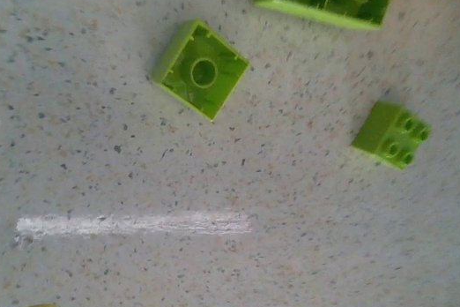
width of the small lime green lego at <199, 68> (centimetres)	3.5
